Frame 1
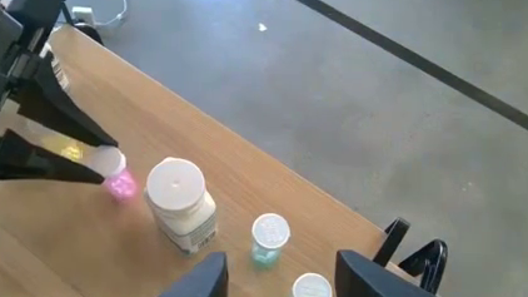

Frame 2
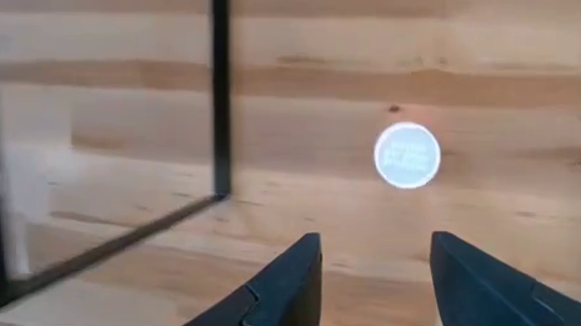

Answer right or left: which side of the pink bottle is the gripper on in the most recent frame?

Left.

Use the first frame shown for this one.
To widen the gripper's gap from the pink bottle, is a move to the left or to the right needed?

Right.

